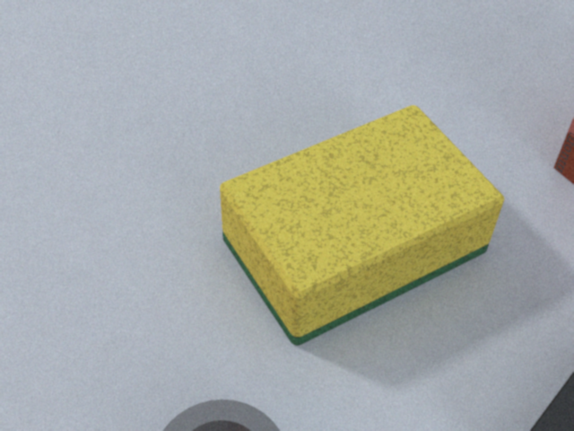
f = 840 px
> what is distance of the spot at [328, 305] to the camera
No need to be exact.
334mm
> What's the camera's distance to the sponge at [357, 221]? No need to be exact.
340mm
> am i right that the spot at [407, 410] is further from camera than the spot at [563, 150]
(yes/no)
no
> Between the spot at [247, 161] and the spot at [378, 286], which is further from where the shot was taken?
the spot at [247, 161]
